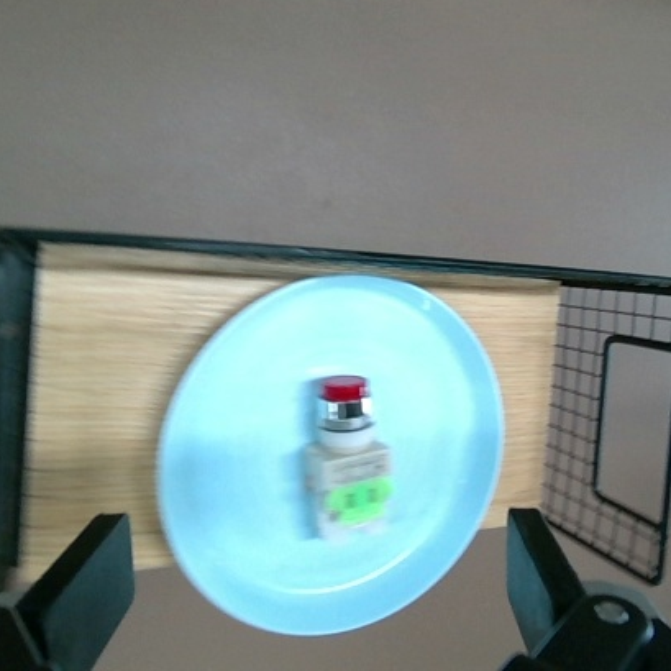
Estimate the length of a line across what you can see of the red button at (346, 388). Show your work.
Physical span ~ 2.3 cm
Edge pixels: (322, 388), (368, 388)
Apparent span = 368 - 322 = 46 px
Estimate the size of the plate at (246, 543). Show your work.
Physical span ~ 18.2 cm
Edge pixels: (330, 278), (330, 632)
Apparent span = 632 - 278 = 354 px
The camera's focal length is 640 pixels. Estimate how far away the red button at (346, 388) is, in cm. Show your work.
Depth = focal length * physical span / apparent span = 640 * 2.3 / 46 = 32.0 cm
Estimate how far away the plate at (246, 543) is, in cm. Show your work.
Depth = focal length * physical span / apparent span = 640 * 18.2 / 354 = 32.9 cm
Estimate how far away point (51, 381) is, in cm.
28.7
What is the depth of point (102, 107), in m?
0.434
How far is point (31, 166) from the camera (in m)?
0.419
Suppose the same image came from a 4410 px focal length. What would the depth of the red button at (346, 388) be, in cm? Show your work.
Depth = focal length * physical span / apparent span = 4410 * 2.3 / 46 = 220.5 cm
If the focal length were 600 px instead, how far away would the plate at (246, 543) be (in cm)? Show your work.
Depth = focal length * physical span / apparent span = 600 * 18.2 / 354 = 30.8 cm
